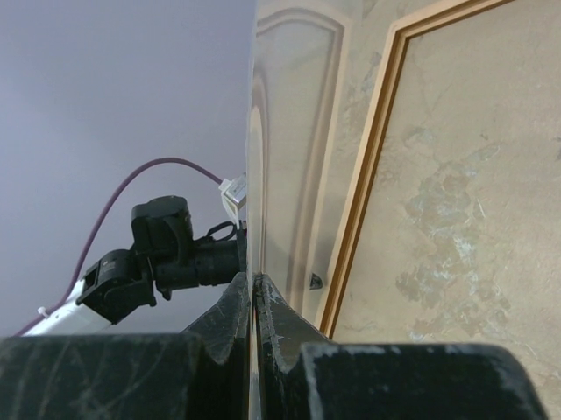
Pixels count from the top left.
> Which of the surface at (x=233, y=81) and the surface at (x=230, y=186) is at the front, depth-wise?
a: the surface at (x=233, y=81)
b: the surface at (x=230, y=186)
b
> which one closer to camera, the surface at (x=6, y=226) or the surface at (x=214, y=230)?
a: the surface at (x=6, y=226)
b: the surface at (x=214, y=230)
b
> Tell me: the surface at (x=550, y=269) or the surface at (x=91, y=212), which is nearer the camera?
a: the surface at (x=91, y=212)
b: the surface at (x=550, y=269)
b
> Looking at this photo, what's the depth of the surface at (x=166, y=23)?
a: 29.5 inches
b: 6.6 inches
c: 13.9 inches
a
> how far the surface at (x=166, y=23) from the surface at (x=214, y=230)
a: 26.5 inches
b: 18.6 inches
b
